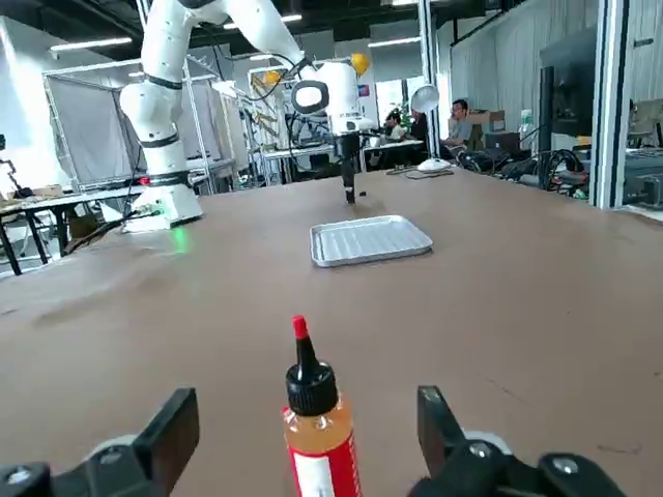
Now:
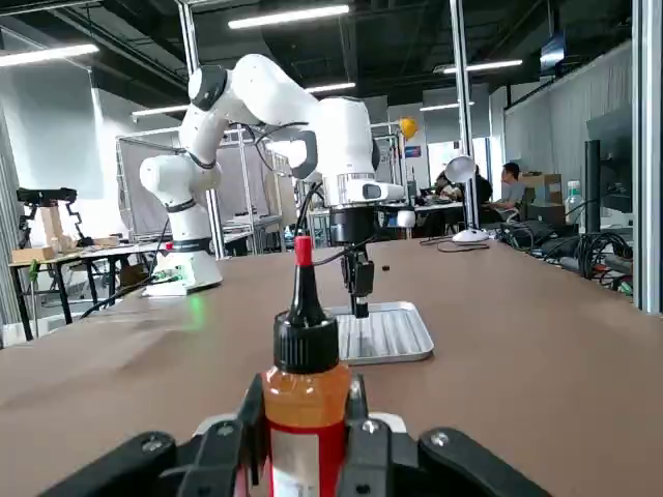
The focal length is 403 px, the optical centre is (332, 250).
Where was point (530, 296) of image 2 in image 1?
[502, 205]
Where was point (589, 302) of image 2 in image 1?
[552, 206]
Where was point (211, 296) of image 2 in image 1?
[196, 228]
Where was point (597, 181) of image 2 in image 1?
[550, 106]
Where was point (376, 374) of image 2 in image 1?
[383, 267]
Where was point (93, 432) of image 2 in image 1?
[145, 328]
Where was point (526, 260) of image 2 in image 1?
[491, 180]
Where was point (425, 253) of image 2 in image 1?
[394, 181]
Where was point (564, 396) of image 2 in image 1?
[547, 265]
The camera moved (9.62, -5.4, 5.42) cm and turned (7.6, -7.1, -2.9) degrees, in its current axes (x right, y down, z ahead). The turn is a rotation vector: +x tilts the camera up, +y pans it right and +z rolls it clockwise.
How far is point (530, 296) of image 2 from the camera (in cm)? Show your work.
In image 1: (502, 205)
Lens distortion: small
Without the rotation = (502, 205) rotated by (-7.6, 7.1, 2.9) degrees = (564, 268)
Disparity in x = 564 - 530 = 34 px
Pixels from centre = 564 - 332 = 232 px
Depth = (focal length × move right - pixels from centre × move ahead) / disparity = (403 × 9.62 - 232 × 5.42) / 34 = (3876.86 - 1257.44) / 34 = 2619.42 / 34 = 77.0 cm
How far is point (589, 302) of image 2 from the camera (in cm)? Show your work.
In image 1: (552, 206)
Lens distortion: small
Without the rotation = (552, 206) rotated by (-7.6, 7.1, 2.9) degrees = (622, 272)
Disparity in x = 622 - 589 = 33 px
Pixels from centre = 622 - 332 = 290 px
Depth = (focal length × move right - pixels from centre × move ahead) / disparity = (403 × 9.62 - 290 × 5.42) / 33 = (3876.86 - 1571.8) / 33 = 2305.06 / 33 = 69.9 cm
